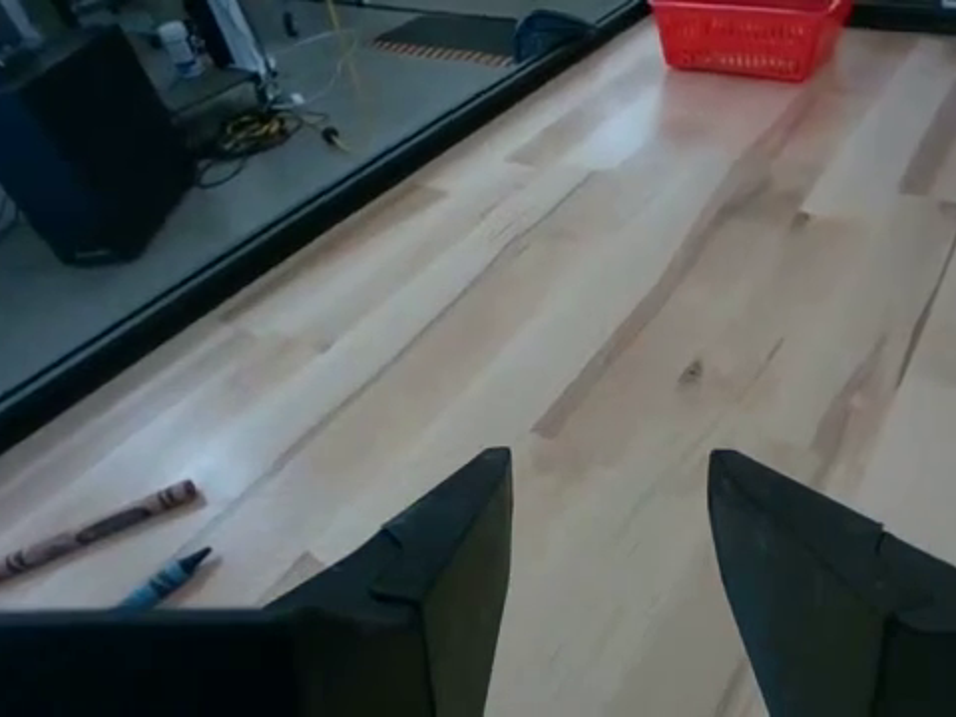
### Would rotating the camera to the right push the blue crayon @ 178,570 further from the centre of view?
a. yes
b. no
a

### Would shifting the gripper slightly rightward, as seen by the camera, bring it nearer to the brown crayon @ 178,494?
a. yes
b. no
b

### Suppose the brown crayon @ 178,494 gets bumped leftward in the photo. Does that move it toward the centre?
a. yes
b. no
b

